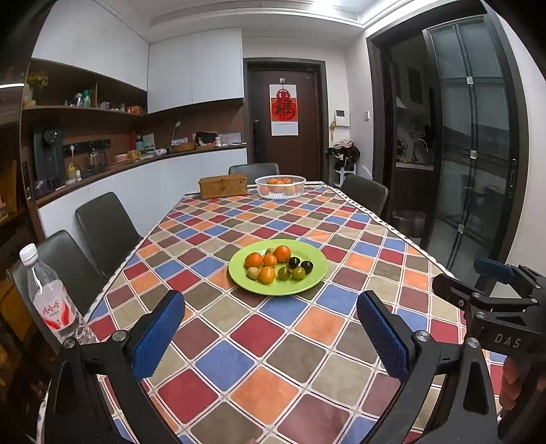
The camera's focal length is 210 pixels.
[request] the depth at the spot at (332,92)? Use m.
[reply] 2.036 m
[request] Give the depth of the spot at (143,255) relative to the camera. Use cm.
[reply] 55.2 cm
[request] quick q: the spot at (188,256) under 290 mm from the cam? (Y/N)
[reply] N
